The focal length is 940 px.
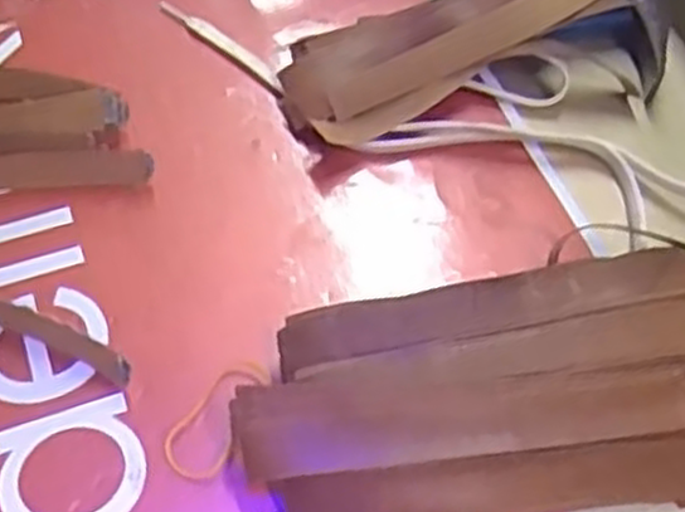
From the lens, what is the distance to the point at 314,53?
0.463 metres

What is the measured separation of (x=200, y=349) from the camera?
1.286 ft

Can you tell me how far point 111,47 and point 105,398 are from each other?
0.202 meters

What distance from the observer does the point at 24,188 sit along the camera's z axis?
43.2 cm

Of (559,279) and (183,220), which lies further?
(183,220)

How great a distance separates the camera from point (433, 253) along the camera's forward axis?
424 mm

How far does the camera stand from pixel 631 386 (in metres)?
0.357

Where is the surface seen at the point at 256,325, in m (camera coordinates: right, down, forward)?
(-0.037, 0.029, 0.399)

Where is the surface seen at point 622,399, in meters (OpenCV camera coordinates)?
(0.106, 0.054, 0.355)

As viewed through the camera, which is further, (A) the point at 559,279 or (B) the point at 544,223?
(B) the point at 544,223

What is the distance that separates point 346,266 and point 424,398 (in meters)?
0.089

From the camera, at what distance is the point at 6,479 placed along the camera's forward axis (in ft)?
1.180

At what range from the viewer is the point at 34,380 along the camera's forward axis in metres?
0.382

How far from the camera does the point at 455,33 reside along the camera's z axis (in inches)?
17.66

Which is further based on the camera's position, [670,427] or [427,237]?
[427,237]

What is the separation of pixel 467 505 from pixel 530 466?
0.028 m

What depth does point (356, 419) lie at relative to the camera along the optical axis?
13.63 inches

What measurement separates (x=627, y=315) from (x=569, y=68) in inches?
6.45

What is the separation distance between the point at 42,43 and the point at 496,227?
0.842 ft

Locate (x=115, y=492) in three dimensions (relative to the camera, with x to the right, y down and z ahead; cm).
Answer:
(-8.7, 9.0, 35.7)

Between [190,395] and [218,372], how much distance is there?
0.57 inches
